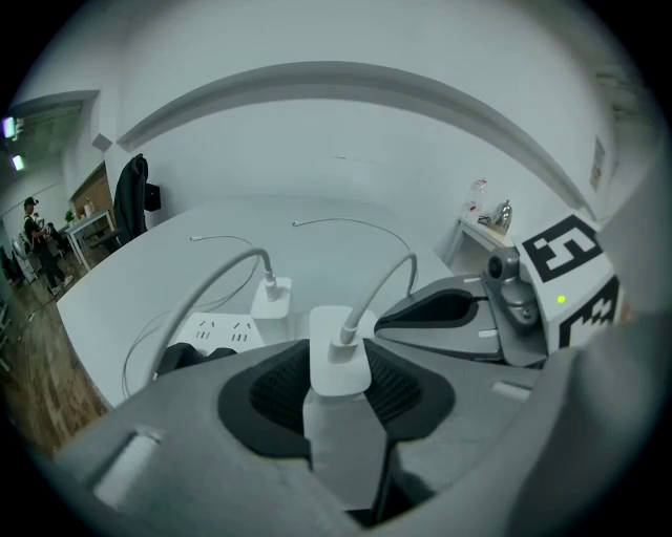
Depth estimate for the surface at column 278, row 207, please. Answer: Around 64.6 centimeters
Which of these is closer to the viewer: the surface at column 337, row 124 or the surface at column 426, row 280? Answer: The surface at column 426, row 280
What's the depth to the surface at column 278, row 327? Answer: Around 11.1 centimeters
From where this photo was taken, how far away is the surface at column 344, row 242? Answer: Around 40.8 centimeters
Nearer to camera: the surface at column 206, row 215, or the surface at column 256, row 135? Answer: The surface at column 206, row 215
distance the surface at column 344, row 242 and the surface at column 278, row 207 Answer: Around 41.0 centimeters
